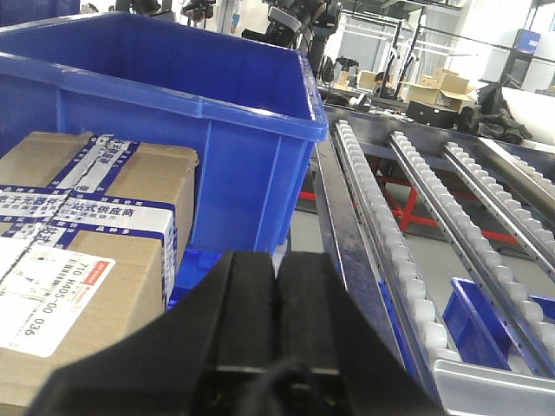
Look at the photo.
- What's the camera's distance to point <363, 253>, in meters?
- 0.485 m
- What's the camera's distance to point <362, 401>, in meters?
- 0.062 m
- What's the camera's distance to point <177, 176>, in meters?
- 0.359 m
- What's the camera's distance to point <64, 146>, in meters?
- 0.375 m
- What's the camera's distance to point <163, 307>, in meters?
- 0.349 m
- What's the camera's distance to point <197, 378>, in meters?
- 0.062 m
